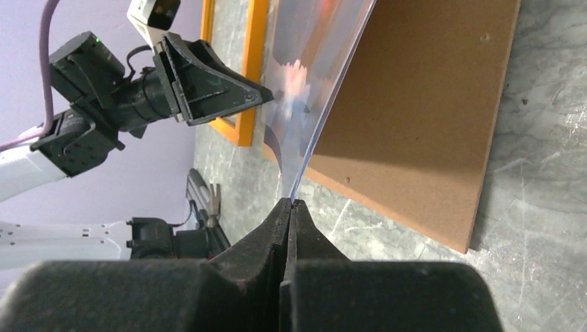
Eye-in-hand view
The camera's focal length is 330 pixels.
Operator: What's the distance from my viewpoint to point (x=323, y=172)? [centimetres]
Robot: approximately 30.6 centimetres
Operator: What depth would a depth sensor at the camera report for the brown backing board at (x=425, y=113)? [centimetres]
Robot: approximately 20.2 centimetres
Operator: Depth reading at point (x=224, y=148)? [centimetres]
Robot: approximately 59.9 centimetres
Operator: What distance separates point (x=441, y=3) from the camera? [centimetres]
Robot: approximately 19.2 centimetres
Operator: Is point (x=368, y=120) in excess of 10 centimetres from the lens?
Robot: yes
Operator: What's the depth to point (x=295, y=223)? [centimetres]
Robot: approximately 11.0 centimetres
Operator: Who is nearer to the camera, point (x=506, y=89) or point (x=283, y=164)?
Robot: point (x=506, y=89)
